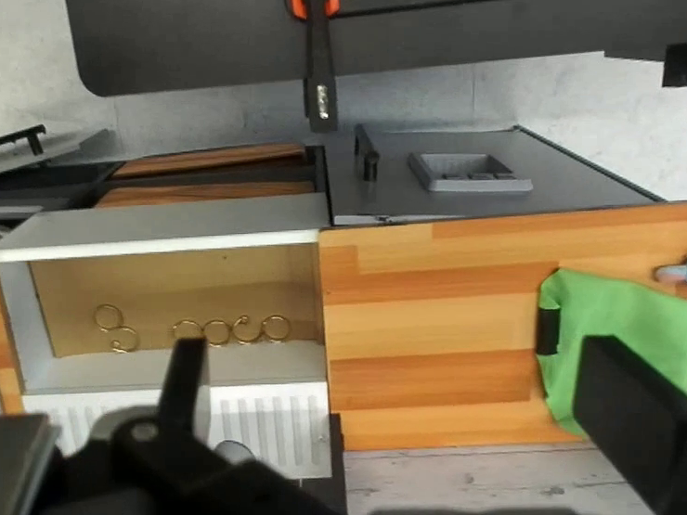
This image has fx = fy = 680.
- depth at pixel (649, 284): 71.7 cm
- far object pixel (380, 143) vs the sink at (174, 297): pixel (380, 143)
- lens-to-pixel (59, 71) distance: 121.0 cm
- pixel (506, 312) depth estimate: 71.7 cm
